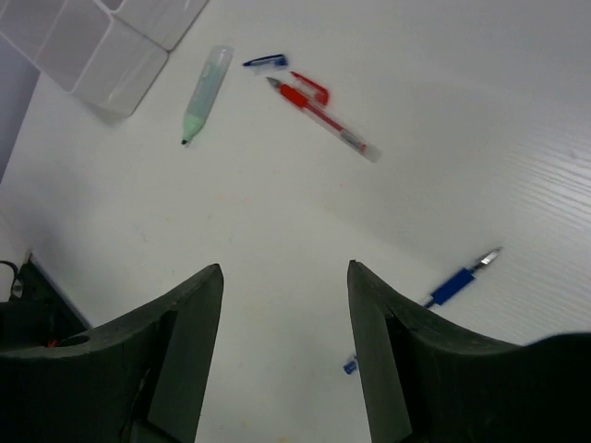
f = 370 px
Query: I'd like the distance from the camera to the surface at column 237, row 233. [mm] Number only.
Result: 334
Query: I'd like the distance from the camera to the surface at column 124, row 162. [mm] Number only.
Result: 428
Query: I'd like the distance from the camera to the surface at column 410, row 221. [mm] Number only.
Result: 259
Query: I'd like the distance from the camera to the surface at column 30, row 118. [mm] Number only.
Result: 554
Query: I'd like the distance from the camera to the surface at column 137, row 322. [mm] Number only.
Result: 86
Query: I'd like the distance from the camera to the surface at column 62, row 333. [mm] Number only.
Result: 434
